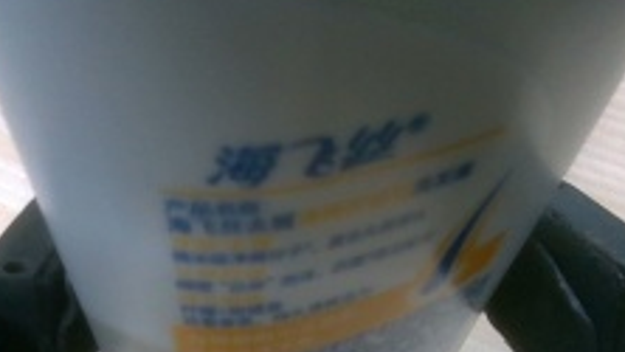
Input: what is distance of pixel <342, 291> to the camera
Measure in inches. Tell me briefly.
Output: The camera is separated from pixel <342, 291> by 2.3 in.
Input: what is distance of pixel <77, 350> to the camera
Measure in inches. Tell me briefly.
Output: The camera is separated from pixel <77, 350> by 2.9 in.
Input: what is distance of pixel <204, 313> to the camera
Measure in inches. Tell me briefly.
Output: The camera is separated from pixel <204, 313> by 2.2 in.
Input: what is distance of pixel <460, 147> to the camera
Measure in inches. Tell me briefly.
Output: The camera is separated from pixel <460, 147> by 2.1 in.
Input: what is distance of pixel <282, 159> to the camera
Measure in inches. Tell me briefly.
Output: The camera is separated from pixel <282, 159> by 1.8 in.
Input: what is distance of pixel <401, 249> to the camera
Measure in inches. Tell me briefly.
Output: The camera is separated from pixel <401, 249> by 2.3 in.
